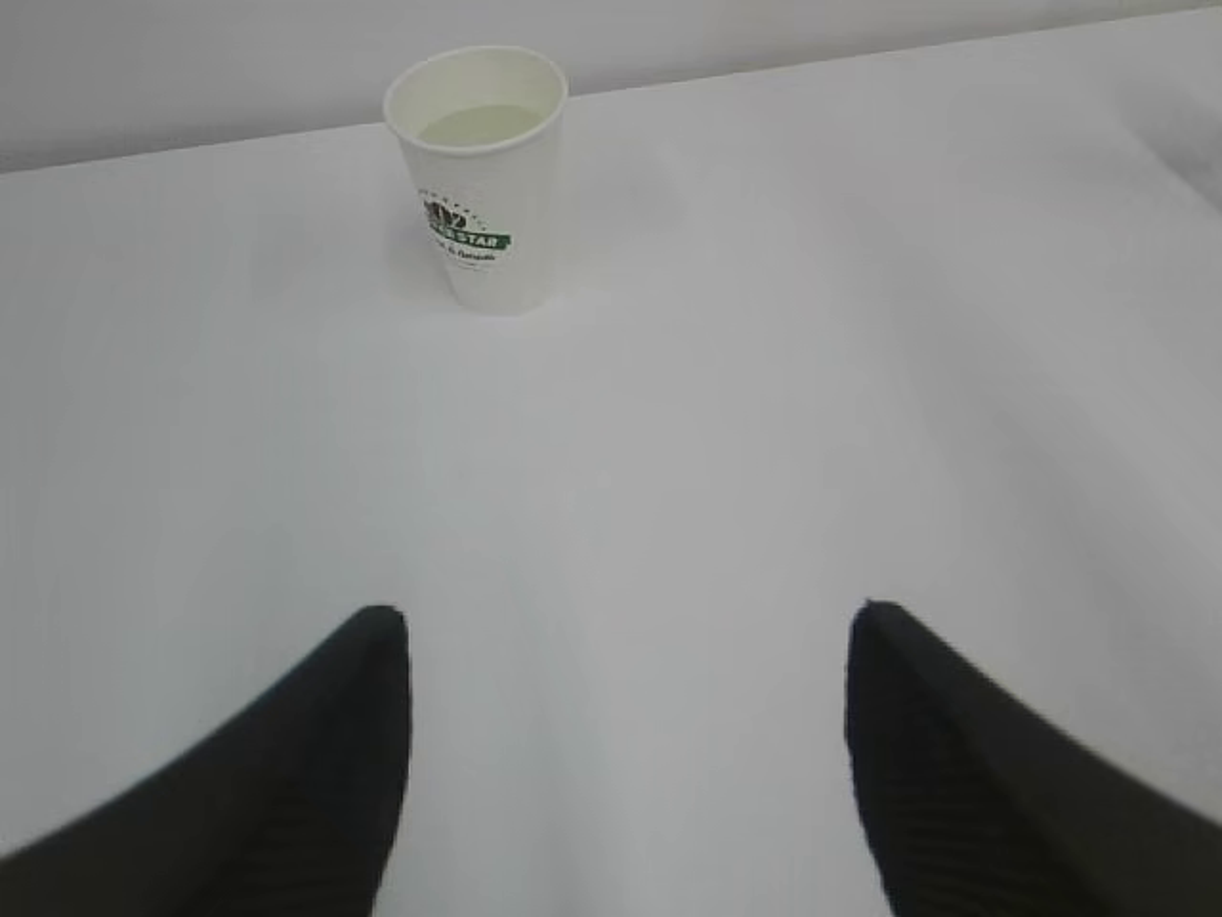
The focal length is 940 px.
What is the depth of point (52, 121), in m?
0.614
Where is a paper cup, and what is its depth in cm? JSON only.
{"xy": [482, 174], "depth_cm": 42.7}
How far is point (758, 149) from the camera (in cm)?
60.6
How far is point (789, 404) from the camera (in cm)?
46.5
